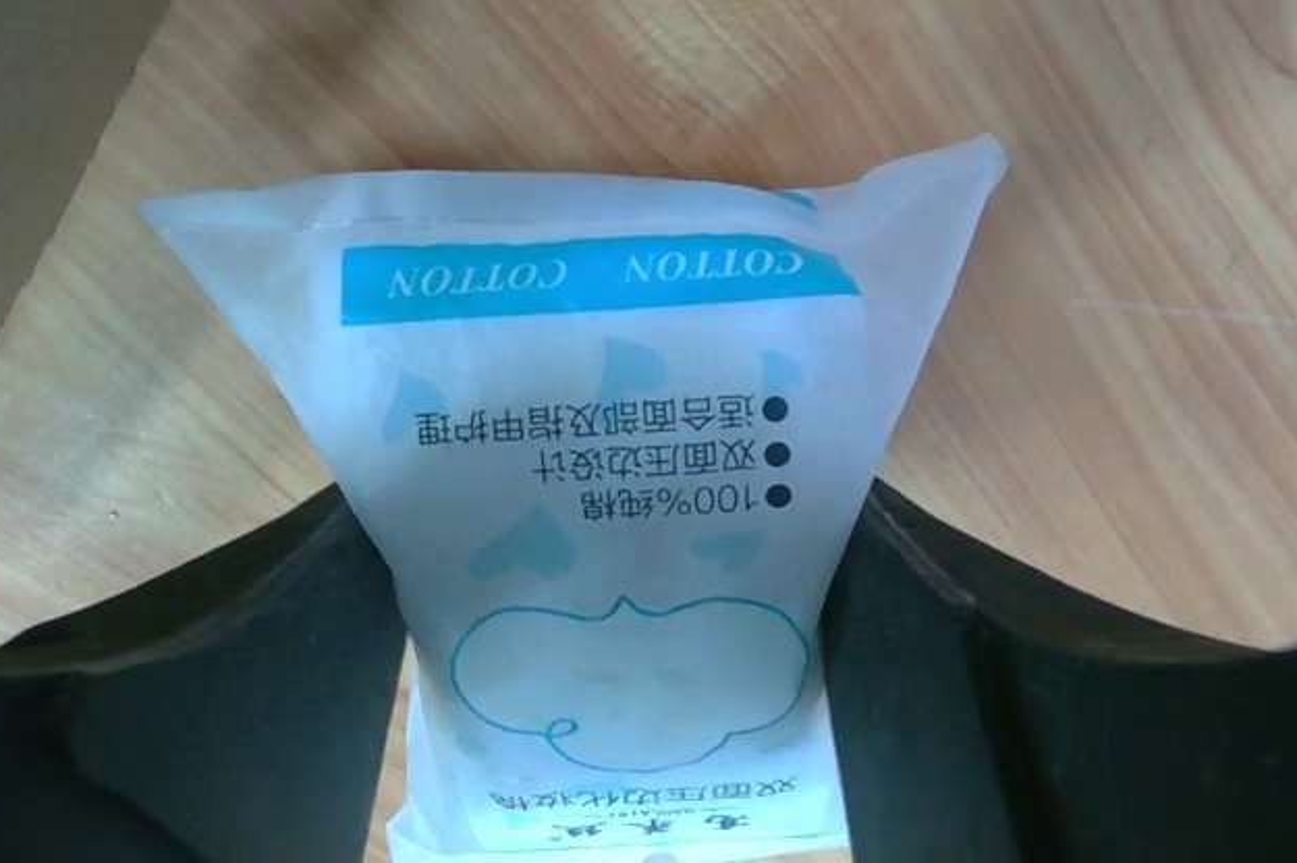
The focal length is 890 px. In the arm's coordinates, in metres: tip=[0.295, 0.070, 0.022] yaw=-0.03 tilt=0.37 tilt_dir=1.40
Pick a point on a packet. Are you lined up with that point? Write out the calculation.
Packet: pixel (590, 359)
Going straight down, the gripper lands at: (573, 467)
Gap right in the picture ≈ 0.003 m
Gap up in the picture ≈ 0.039 m
Picture right, in the arm's axes = (cos(yaw), sin(yaw)) = (cos(-0.03), sin(-0.03)) = (1.000, -0.030)
Picture up, in the arm's axes = (-sin(yaw), cos(yaw)) = (0.030, 1.000)
Move = gap right * picture right + gap up * picture up = 0.003 * (1.000, -0.030) + 0.039 * (0.030, 1.000) = (0.004, 0.039) m
Target = tip + move = (0.295, 0.070) + (0.004, 0.039) = (0.299, 0.109) m
Distance to move = sqrt(0.004^2 + 0.039^2) = 0.039 m
Lined up (within 0.02 m)? 0.039 >= 0.02, so no
